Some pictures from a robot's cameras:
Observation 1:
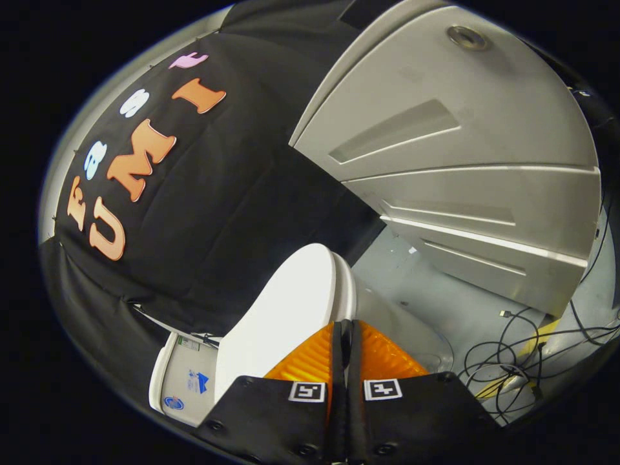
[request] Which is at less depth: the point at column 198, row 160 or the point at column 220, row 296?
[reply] I'd say the point at column 198, row 160.
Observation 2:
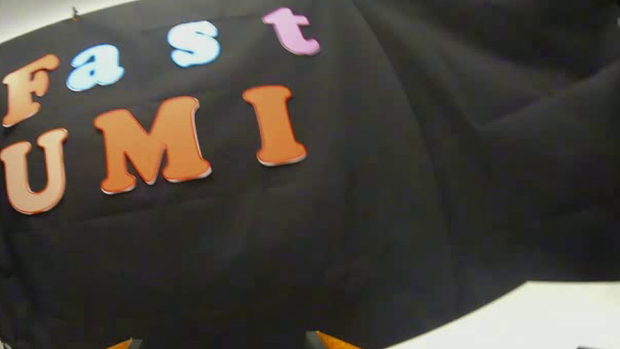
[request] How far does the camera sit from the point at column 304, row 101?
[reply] The camera is 118.7 cm from the point at column 304, row 101.
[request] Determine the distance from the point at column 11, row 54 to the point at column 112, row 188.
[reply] Around 96.3 cm.
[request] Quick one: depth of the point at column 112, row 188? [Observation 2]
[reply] The camera is 95.8 cm from the point at column 112, row 188.
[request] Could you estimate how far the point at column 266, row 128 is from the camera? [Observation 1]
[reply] Roughly 79.9 cm.
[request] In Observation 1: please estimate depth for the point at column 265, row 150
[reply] Approximately 83.5 cm.
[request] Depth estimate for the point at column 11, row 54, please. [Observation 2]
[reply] 96.3 cm, roughly.
